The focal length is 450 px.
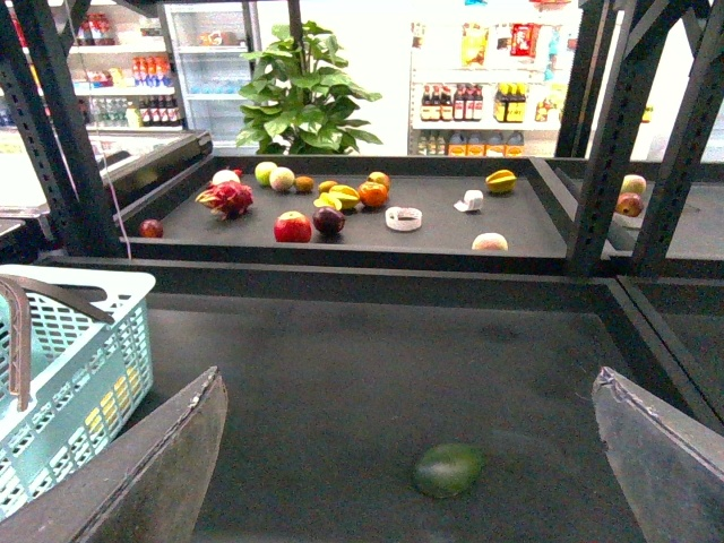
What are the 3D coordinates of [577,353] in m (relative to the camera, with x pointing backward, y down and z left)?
(-0.751, 0.128, -0.360)

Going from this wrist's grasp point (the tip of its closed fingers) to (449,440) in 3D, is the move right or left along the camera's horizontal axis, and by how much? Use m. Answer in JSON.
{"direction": "right", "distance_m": 0.110}

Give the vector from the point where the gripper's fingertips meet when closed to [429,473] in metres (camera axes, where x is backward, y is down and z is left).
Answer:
(-0.431, 0.210, -0.071)

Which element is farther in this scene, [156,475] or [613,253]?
[613,253]

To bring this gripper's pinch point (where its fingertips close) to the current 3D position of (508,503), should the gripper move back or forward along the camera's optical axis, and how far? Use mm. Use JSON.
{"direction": "forward", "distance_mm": 422}

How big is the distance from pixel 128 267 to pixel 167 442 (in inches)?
38.46

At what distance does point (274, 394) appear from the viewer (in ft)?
2.287

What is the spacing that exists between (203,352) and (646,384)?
718mm

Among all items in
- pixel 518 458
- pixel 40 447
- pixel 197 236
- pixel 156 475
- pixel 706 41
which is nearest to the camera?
pixel 156 475

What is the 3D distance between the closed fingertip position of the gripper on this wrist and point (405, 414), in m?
0.579

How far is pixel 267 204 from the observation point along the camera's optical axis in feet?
4.558

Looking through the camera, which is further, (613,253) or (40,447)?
(613,253)

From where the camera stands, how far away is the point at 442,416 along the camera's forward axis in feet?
2.108

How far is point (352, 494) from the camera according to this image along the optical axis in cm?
54.3

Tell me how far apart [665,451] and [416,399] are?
2.023ft

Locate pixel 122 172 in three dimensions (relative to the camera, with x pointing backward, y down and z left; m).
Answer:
(-1.285, -0.301, 0.688)

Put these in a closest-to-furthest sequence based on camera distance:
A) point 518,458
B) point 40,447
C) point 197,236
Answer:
point 40,447 → point 518,458 → point 197,236

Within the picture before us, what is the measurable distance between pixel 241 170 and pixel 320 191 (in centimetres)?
46.0

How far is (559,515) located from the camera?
20.06 inches

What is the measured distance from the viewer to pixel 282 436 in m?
0.624

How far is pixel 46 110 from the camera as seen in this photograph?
932 mm

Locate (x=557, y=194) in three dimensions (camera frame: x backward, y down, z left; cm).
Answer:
(-123.5, -22.9, -53.6)

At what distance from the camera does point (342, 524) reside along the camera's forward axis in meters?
0.512

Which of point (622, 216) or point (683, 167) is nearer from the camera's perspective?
point (683, 167)

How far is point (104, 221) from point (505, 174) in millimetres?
1113

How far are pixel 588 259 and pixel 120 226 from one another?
3.498ft

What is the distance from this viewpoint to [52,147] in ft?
2.997
